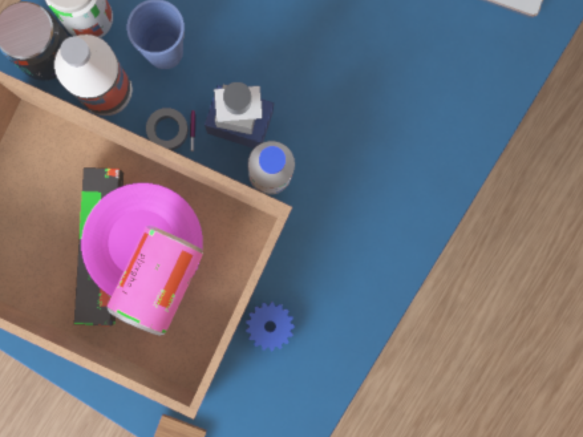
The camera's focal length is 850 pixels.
I'd like to know the distance between the can at pixel 154,280 and the block at pixel 179,433. (Unit: centimetres) Leave out the unit.
21.8
What is the distance between the camera and point 263,120, in centimetres? Leave out the unit.
102.5
Give me the depth of the block at pixel 179,433. (Unit: centimetres) Leave out the unit.
104.6
Guess how far the can at pixel 154,280 is from the lens. (Unit: centimetres) Leave out the unit.
94.9
Looking at this photo, would you say point 537,432 is nearer to the camera than point 348,4? Return a boolean.
false
Taking 80 cm as the threshold, is point 55,80 beyond it from the camera? Return a boolean.
true
distance camera point 274,164
(Unit: centimetres) Leave out the unit.
95.3
